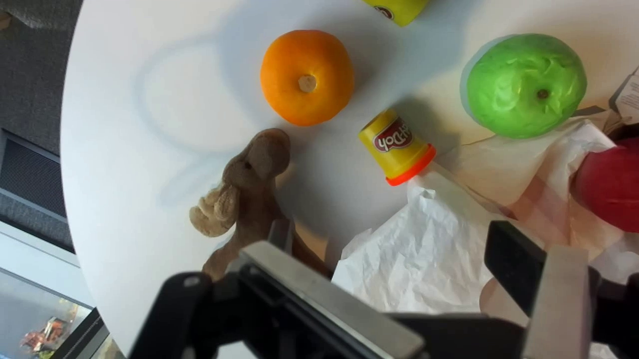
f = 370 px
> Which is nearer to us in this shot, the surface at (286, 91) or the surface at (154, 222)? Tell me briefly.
I'd say the surface at (286, 91).
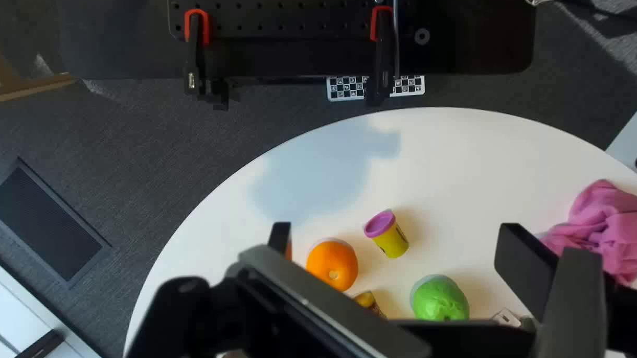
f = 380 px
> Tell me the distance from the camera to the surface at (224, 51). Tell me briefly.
Maybe 0.509m.
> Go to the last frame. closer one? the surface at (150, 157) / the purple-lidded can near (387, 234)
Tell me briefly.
The purple-lidded can near (387, 234).
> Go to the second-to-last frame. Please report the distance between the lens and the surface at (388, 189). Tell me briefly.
Around 0.367m.
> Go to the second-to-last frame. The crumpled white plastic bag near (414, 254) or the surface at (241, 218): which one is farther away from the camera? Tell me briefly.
That's the surface at (241, 218).
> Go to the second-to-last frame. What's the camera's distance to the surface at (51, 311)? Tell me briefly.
Maybe 1.536m.
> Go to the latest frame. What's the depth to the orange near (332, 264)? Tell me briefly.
0.536m from the camera.
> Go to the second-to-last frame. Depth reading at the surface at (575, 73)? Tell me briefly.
The depth is 0.252m.
